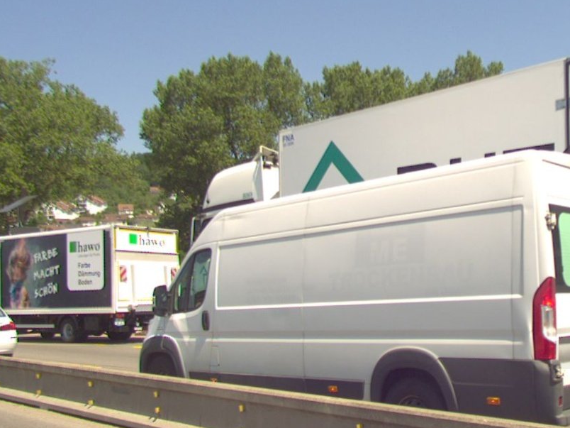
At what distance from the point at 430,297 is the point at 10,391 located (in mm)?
7183

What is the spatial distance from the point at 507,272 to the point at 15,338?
42.4ft

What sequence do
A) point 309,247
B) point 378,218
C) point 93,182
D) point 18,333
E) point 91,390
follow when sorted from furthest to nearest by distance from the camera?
point 93,182, point 18,333, point 91,390, point 309,247, point 378,218

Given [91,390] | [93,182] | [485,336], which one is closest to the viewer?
[485,336]

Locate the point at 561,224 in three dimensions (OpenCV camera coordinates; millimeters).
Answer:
(1998, 61, 4901)

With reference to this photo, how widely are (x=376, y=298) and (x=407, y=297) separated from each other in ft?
1.21

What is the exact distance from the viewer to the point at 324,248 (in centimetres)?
675

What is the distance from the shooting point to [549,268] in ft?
16.2

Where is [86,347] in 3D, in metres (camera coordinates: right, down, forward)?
(-6.25, 4.19, 23.64)

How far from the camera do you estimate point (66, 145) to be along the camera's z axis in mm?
70837

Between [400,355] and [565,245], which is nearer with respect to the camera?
[565,245]

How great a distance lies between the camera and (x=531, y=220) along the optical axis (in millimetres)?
5101

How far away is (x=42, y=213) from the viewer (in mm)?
72726

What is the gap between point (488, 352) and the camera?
5216 mm

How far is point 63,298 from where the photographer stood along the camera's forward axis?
23.9 meters

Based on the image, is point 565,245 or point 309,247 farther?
point 309,247

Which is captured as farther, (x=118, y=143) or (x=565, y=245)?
(x=118, y=143)

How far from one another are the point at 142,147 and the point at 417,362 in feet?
245

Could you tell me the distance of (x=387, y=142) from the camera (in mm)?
10174

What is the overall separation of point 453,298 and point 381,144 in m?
5.05

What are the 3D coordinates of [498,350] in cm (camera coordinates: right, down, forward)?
(162, 100, 514)

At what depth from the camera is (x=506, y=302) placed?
16.9 ft

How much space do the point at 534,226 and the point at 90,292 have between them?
64.8ft
